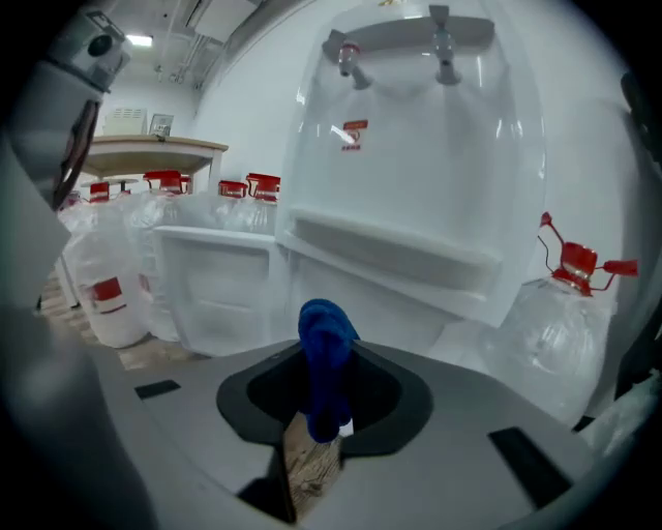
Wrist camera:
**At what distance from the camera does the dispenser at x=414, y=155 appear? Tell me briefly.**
The camera is 128 mm from the dispenser at x=414, y=155.

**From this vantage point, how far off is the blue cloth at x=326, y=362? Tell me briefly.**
The camera is 84 mm from the blue cloth at x=326, y=362.

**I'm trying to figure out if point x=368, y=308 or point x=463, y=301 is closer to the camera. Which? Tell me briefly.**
Point x=463, y=301 is nearer the lens.

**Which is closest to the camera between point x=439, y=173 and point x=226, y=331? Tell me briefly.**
Point x=439, y=173 is closer to the camera.

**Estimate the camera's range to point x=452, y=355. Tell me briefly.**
Close to 142 mm.

